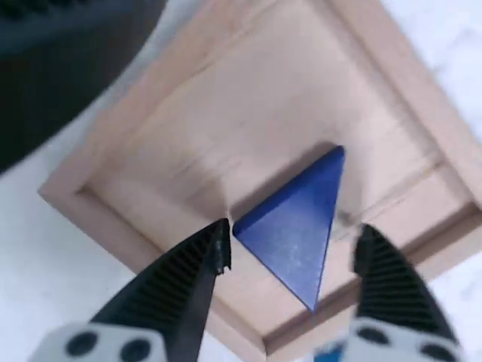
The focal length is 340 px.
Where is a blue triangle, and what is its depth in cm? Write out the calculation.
Position in the image: (297, 234)
Edge pixels: (247, 213), (331, 230)
Span in the image = √((331 - 247)² + (230 - 213)²) = 86 px
Physical span ≈ 2.9 cm
Distance = focal length · physical span / span in the image = 340 · 2.9 / 86 = 11.5 cm
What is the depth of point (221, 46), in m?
0.096
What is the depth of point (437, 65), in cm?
9.6
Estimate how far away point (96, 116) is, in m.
0.107
